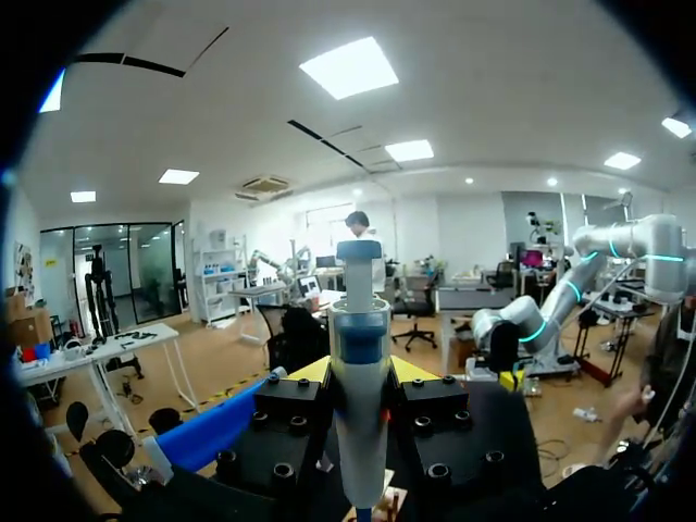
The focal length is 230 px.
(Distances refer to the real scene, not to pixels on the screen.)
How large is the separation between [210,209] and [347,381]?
5326 mm

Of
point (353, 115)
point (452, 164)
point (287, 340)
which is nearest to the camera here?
point (287, 340)

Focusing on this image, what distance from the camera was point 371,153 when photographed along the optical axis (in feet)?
9.961

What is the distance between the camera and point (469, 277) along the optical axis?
11.006 feet

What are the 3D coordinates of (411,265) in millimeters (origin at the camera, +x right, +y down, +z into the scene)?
(1114, -135, 4800)

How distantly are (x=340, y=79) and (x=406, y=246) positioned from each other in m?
4.293

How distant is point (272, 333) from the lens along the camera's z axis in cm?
152.2

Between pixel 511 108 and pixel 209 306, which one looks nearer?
pixel 511 108

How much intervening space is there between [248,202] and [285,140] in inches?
121.55

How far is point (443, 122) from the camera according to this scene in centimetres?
206.3

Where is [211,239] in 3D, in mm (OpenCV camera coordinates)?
(-3031, -670, 4031)

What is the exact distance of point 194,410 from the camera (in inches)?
52.99

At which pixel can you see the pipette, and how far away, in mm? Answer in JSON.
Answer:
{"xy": [360, 380], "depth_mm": 78}

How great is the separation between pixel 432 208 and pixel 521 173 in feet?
7.549

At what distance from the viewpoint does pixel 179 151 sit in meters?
1.905

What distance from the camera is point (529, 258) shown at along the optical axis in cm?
406.3

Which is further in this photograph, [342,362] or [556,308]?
[556,308]

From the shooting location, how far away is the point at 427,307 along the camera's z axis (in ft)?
8.791
